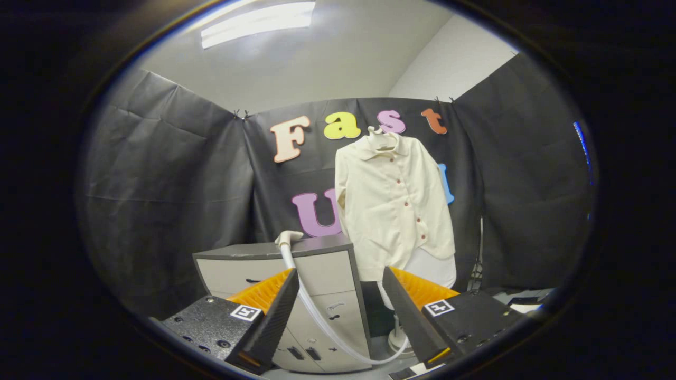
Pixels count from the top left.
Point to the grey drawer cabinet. (322,295)
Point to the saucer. There isn't a saucer in this view.
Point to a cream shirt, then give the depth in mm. (393,200), 648 millimetres
